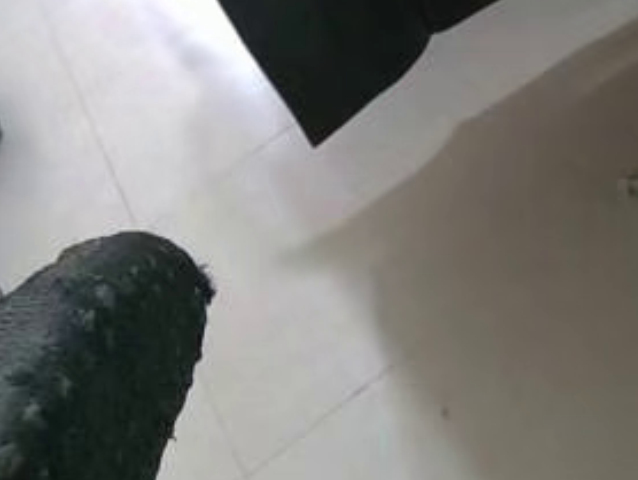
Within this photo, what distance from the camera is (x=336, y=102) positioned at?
1044 millimetres

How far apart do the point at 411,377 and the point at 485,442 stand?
0.395 feet

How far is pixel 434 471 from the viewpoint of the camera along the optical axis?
0.915 m

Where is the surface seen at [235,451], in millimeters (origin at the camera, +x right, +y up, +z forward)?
(-89, -230, 1049)

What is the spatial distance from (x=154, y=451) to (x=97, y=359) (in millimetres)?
17

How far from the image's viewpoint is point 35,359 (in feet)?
0.238

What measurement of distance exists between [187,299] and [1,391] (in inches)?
1.34

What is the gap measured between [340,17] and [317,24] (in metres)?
0.026

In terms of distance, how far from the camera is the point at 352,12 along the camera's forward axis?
0.972 m

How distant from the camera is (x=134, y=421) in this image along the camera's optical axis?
8.4cm

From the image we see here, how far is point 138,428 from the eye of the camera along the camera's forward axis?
0.086m

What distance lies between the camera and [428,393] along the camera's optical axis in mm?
974

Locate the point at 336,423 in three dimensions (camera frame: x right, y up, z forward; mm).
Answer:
(20, -195, 1005)

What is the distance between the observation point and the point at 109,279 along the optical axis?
8.5cm

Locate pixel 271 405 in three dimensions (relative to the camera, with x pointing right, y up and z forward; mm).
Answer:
(-50, -184, 1064)

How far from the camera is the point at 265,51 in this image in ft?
3.187
